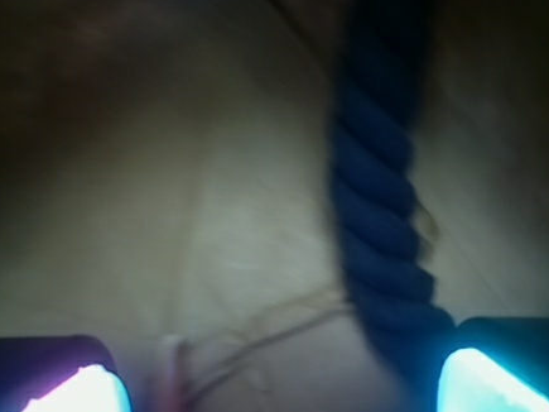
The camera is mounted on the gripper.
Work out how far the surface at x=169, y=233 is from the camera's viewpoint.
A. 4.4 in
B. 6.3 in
A. 4.4 in
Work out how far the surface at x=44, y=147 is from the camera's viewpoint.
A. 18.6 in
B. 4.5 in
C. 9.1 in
B. 4.5 in
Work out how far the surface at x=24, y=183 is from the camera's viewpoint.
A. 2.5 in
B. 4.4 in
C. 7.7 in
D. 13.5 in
B. 4.4 in
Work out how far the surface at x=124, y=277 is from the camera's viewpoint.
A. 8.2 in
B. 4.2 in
B. 4.2 in
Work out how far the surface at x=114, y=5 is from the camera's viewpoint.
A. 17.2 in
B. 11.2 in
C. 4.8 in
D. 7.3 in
C. 4.8 in
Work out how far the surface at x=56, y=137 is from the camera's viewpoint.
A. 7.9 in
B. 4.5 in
B. 4.5 in
